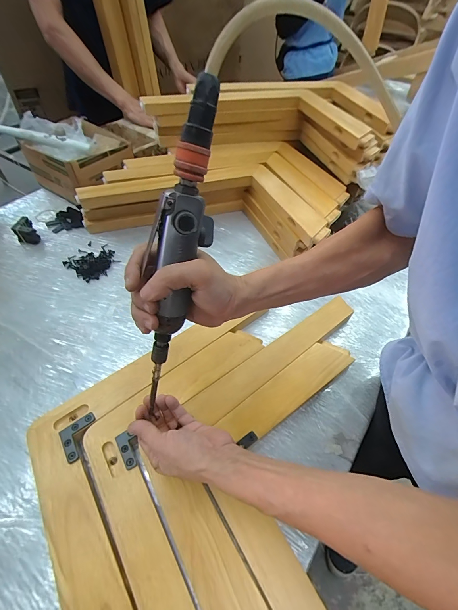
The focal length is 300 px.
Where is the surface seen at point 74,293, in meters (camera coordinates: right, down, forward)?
(-0.313, -0.024, 0.611)

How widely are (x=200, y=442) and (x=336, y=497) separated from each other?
0.139 meters

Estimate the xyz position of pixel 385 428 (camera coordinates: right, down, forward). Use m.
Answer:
(0.246, 0.194, 0.473)

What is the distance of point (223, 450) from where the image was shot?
12.46 inches

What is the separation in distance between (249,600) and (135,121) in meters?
1.157

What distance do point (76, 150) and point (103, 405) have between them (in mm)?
672

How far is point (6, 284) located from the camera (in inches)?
24.52

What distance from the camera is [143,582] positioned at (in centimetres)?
32.8

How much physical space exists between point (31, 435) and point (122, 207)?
1.631 ft

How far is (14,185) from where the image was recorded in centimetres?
219.1

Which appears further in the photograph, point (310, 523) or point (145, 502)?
point (145, 502)

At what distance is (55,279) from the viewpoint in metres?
0.637

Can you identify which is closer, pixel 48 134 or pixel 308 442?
pixel 308 442

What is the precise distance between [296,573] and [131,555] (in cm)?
19.1

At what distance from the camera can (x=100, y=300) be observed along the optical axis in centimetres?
60.0

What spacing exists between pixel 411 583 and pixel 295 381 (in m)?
0.292

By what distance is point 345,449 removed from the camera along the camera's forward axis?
452 mm

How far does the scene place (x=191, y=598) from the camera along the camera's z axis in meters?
0.322

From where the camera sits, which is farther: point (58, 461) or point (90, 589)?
point (58, 461)

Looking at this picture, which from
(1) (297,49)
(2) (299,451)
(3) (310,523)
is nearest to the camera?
(3) (310,523)

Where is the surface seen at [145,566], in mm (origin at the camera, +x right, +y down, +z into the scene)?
(-93, 291, 335)

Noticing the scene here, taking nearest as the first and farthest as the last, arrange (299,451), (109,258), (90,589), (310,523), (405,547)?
(405,547), (310,523), (90,589), (299,451), (109,258)

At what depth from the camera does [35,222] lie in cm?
73.7
